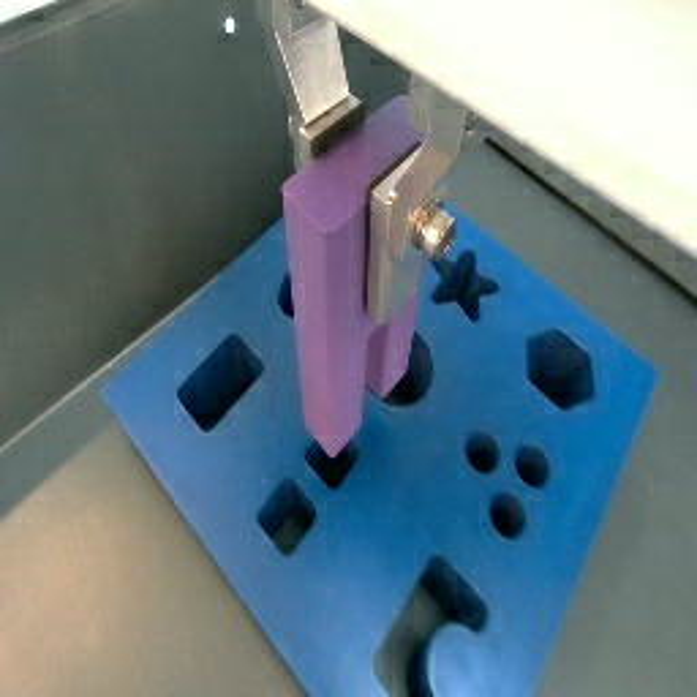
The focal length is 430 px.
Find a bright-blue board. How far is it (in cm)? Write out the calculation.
Location: (485, 496)
Opposite edges: (252, 606), (562, 296)
Apparent span = sqrt((562 - 252)^2 + (606 - 296)^2) = 438 px
Physical span ≈ 22.8 cm
Distance = focal length * physical span / apparent span = 430 * 22.8 / 438 = 22.4 cm
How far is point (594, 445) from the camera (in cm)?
22.9
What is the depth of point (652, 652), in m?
0.234
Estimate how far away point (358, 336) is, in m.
0.154
